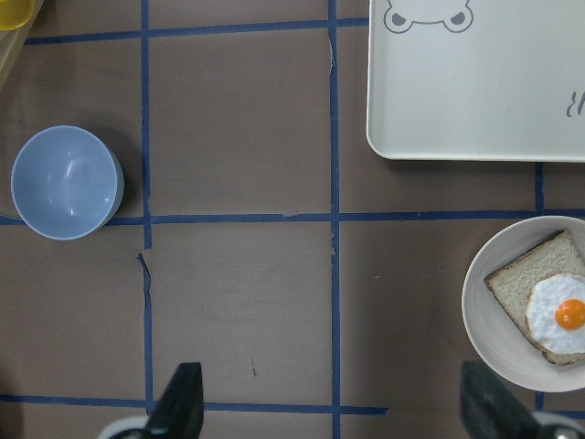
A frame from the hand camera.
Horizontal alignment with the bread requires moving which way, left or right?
Right
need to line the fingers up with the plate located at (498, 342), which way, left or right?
Right
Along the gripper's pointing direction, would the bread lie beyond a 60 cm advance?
No
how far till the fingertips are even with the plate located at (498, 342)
33.2 cm
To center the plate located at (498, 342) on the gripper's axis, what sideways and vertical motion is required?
22.6 cm to the right, 12.4 cm down
